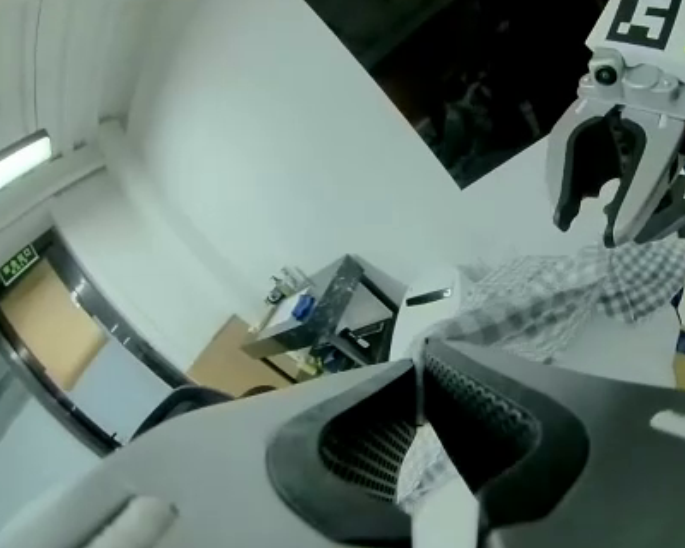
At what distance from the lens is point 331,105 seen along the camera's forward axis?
3.237 feet

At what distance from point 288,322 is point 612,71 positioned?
4.969ft

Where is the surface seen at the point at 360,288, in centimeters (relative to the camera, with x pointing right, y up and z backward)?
(11.1, -9.4, -166.9)

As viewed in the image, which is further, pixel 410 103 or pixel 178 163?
pixel 178 163

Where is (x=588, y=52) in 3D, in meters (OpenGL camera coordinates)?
(0.502, 0.467, -0.255)

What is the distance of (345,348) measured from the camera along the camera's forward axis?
1.332 metres

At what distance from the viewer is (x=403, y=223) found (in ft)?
4.088

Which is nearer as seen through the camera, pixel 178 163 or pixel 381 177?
pixel 381 177

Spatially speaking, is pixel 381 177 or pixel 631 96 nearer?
pixel 631 96

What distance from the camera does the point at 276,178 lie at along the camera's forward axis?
1.393m

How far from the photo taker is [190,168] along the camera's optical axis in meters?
1.659

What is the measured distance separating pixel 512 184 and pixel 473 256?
44.3 cm

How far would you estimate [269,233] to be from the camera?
172.7 centimetres

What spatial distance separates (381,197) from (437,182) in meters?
0.290

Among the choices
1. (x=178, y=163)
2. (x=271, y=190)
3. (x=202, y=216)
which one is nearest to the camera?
(x=271, y=190)

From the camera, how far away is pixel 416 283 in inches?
54.66

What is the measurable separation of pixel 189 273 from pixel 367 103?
1.963 metres

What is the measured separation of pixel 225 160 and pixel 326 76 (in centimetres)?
85.4

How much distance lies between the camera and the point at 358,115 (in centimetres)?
96.7

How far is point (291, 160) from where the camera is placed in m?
1.267

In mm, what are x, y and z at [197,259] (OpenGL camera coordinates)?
(-1155, 82, -2059)

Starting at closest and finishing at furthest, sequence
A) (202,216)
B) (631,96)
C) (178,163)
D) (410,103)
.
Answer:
1. (631,96)
2. (410,103)
3. (178,163)
4. (202,216)

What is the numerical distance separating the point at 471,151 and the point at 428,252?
0.816 metres
